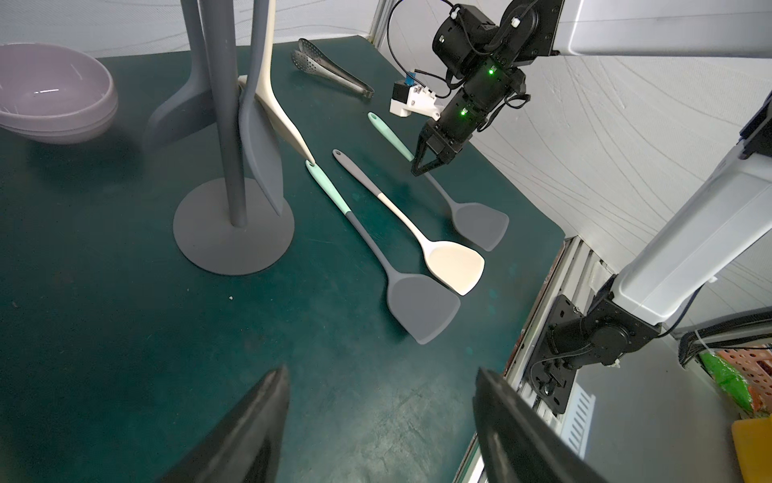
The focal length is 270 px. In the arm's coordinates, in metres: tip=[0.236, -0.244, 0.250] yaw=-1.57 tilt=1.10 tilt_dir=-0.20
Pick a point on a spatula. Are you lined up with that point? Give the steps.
Spatula: at (481, 223)
Spot straight below the gripper: (296, 415)
Gap right in the image: about 0.279 m
Gap up in the image: about 0.282 m
Image right, in the arm's axes = (cos(yaw), sin(yaw)) = (cos(-1.57), sin(-1.57)) = (0.001, -1.000)
Image up, in the arm's axes = (-sin(yaw), cos(yaw)) = (1.000, 0.001)
Move = gap right * image right + gap up * image up = 0.279 * (0.001, -1.000) + 0.282 * (1.000, 0.001) = (0.282, -0.279) m
New position = tip + move = (0.236, -0.244) + (0.282, -0.279) = (0.518, -0.523) m
Length of the move = sqrt(0.282^2 + (-0.279)^2) = 0.397 m
Lined up (within 0.02 m)? 0.397 >= 0.02, so no
